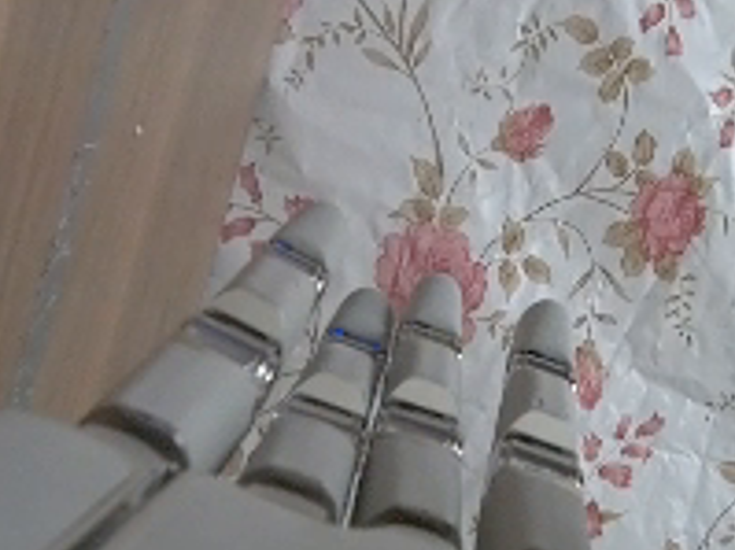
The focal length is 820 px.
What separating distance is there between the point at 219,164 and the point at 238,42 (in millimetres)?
69

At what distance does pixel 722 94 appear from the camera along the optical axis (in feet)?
1.87

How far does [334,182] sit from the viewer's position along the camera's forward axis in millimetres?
570

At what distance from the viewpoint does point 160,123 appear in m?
0.38

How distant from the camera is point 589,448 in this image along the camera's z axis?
57.3 cm

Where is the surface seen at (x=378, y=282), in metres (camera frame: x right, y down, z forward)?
(0.012, 0.006, 0.569)

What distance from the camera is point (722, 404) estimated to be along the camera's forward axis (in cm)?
57.5

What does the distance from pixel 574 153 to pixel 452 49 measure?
4.22 inches

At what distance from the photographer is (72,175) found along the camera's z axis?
0.30m

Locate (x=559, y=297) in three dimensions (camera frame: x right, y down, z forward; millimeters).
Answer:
(142, 16, 579)

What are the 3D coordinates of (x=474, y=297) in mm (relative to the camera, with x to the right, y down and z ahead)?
(79, 15, 571)

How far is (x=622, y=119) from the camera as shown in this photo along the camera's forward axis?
0.57 meters

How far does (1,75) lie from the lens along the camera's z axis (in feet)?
0.79

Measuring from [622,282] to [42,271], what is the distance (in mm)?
404

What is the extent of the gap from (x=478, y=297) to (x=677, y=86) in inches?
7.86

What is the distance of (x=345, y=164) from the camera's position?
1.871 ft
